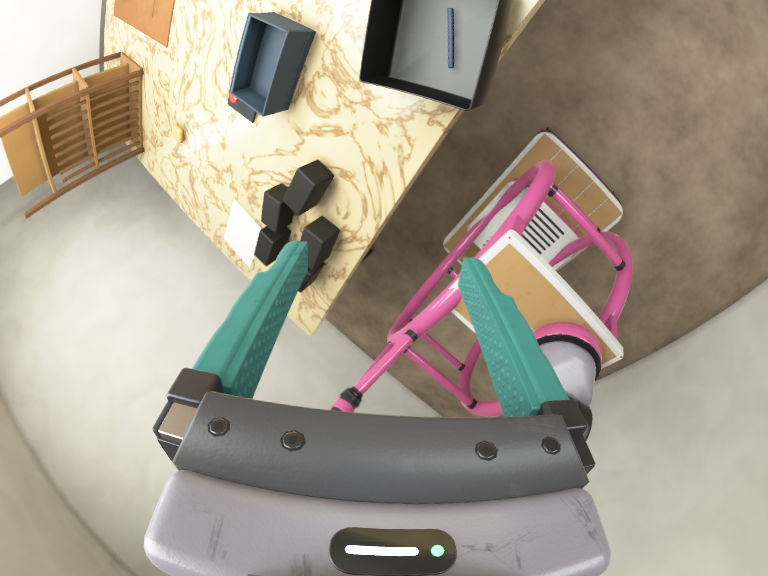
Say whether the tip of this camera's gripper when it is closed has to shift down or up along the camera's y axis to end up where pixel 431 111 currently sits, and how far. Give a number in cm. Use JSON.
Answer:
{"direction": "up", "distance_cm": 44.7}

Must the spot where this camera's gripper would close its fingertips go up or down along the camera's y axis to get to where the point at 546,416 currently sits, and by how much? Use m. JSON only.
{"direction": "down", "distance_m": 0.042}

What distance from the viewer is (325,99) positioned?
87.8 centimetres

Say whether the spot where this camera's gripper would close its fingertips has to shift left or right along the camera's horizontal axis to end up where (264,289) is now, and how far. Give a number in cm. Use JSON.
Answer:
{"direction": "left", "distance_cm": 4.5}

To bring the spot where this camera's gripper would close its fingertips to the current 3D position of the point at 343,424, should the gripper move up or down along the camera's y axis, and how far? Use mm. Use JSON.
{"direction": "down", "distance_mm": 39}

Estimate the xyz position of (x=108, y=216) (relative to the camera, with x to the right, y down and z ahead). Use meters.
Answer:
(-2.788, -0.724, 2.386)

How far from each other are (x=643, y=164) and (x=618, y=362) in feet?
3.958

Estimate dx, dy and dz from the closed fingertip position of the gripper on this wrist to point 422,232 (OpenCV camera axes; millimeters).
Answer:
(226, -313, 1706)

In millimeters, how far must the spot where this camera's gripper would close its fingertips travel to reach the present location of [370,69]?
716

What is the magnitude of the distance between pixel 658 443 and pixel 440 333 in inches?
63.27

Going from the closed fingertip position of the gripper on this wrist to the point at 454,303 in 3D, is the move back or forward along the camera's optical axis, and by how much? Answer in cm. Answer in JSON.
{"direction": "forward", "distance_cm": 53.8}

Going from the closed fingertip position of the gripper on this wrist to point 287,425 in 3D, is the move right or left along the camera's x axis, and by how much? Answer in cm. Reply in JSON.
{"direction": "left", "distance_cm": 1.9}

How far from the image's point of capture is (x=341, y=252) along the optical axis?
1.241 m

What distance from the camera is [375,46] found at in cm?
62.3

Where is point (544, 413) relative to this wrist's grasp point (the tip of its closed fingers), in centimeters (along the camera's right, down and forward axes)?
(4.3, 4.7, -9.1)

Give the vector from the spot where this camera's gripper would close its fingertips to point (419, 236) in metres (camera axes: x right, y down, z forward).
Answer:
(0.211, -0.293, 1.734)

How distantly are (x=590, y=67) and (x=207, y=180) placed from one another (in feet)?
6.173

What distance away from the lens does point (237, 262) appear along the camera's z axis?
1752 millimetres

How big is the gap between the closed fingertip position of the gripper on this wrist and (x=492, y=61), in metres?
0.650

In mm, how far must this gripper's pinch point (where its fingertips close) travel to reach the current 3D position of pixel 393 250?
1917
